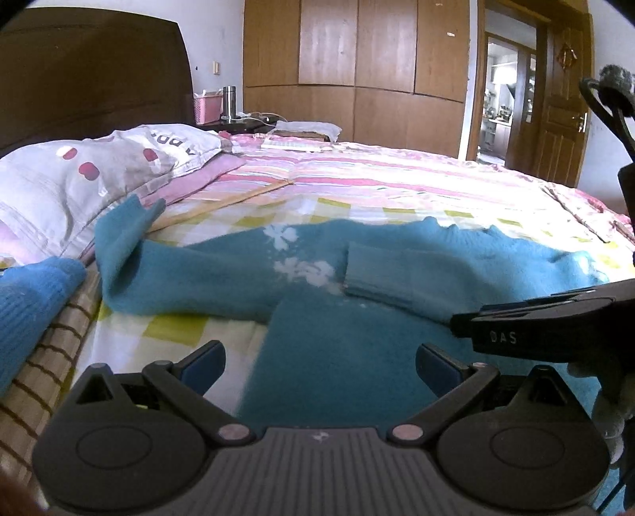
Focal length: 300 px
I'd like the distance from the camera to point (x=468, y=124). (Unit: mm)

Looks like 2095 millimeters.

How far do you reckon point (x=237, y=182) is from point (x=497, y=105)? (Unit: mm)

About 6271 millimeters.

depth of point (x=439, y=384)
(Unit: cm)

10.9 centimeters or so.

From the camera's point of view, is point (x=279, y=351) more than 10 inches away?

No

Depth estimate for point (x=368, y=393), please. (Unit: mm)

It's 171 millimeters away.

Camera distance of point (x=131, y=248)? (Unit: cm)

That's 27.4 centimeters.

